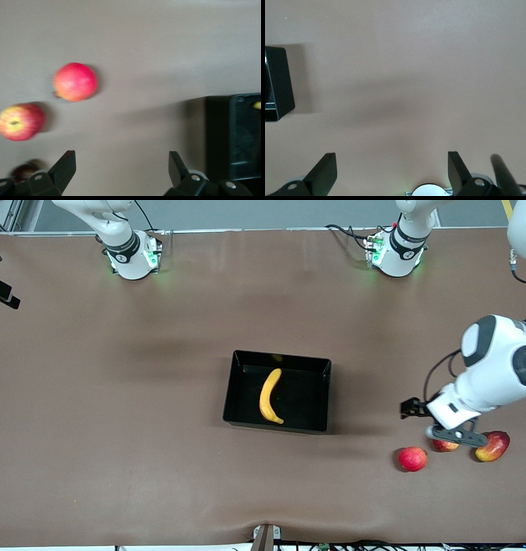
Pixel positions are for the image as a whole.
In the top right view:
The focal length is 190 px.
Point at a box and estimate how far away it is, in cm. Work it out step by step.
Pixel: (281, 80)
Opposite edges: (271, 46), (271, 122)
Apparent size = 122 - 46 = 76 px
Physical size ≈ 24.4 cm
Depth = focal length · physical size / apparent size = 190 · 24.4 / 76 = 61.0 cm
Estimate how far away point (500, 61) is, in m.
0.62
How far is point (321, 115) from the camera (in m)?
0.70
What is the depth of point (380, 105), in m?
0.68
